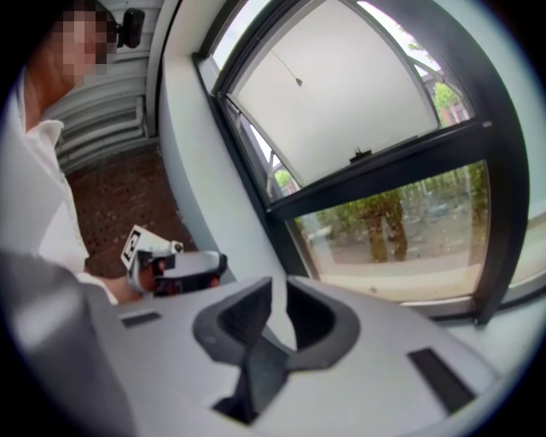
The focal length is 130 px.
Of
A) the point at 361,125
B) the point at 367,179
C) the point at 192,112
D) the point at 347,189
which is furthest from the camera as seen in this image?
the point at 192,112

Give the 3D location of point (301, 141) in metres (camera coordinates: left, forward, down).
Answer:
(-0.141, 0.653, -0.415)

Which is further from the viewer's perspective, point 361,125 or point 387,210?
point 387,210

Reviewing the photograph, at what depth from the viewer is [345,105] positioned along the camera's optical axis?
43.0cm

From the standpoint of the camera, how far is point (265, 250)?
2.093ft

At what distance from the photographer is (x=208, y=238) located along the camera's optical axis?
547mm

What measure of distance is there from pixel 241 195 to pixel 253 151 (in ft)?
0.90

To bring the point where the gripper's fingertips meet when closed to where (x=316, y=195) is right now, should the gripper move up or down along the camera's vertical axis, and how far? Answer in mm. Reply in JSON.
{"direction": "up", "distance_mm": 124}

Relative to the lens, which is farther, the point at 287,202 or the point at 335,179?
the point at 287,202

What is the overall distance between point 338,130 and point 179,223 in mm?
1723

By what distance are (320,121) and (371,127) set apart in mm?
245

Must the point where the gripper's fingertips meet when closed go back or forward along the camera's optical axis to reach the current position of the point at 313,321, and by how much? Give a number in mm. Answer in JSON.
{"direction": "back", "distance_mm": 36}

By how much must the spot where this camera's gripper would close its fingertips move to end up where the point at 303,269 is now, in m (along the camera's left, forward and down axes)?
(-0.167, 0.615, 0.267)

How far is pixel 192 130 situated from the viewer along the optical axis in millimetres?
508

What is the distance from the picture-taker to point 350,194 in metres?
0.36

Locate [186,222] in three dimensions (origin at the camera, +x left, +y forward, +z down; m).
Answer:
(1.002, 1.258, 0.077)

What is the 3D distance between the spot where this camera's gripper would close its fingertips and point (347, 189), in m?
0.36

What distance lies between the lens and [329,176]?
1.273ft

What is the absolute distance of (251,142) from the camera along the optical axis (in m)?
0.68

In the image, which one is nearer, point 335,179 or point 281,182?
point 335,179

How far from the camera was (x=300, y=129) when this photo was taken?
0.61 m

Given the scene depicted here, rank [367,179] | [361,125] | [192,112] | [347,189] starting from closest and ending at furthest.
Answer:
[367,179] → [347,189] → [361,125] → [192,112]

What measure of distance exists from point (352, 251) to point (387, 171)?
22.18 inches

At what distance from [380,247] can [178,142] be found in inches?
45.19

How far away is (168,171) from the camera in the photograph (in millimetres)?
1118

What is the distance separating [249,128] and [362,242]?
951 millimetres

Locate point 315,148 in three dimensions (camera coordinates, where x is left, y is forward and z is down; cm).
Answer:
(-21.4, 64.6, -36.7)
